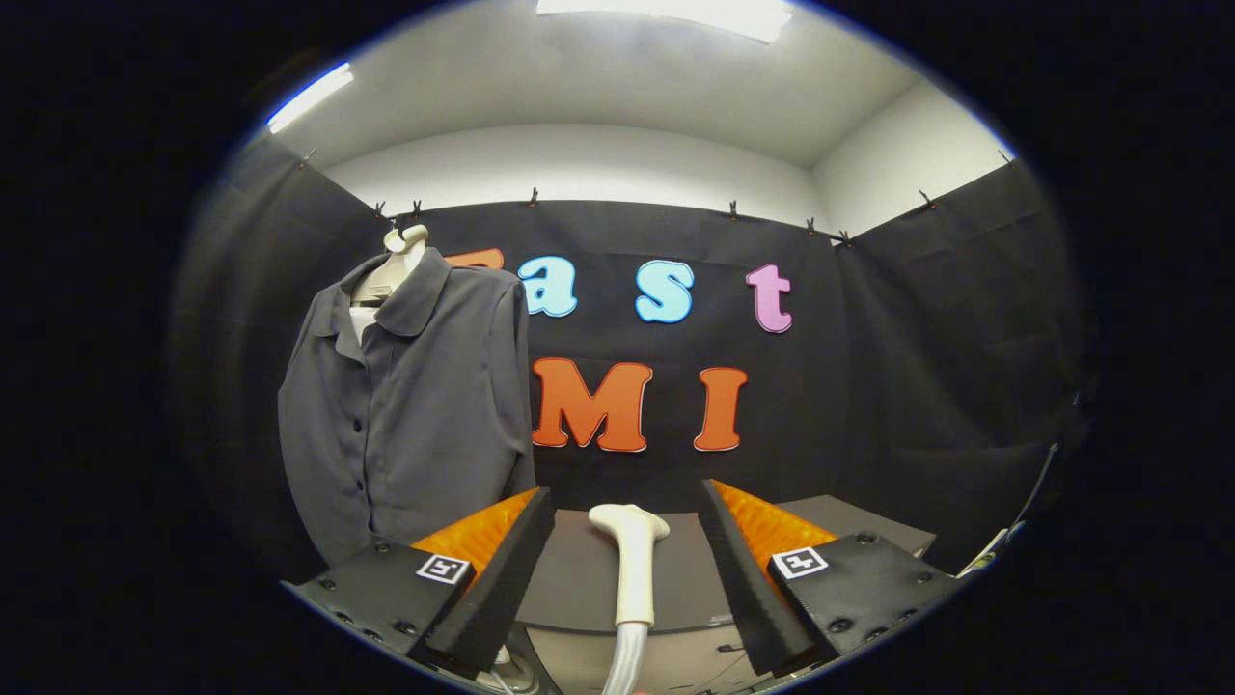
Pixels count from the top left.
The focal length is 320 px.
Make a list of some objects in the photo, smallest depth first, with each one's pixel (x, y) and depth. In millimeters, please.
- dark gray shirt: [412, 429], 308 mm
- orange letter: [617, 402], 1015 mm
- orange letter: [723, 385], 1052 mm
- blue letter: [548, 281], 1068 mm
- blue letter: [666, 284], 1097 mm
- pink letter: [768, 286], 1130 mm

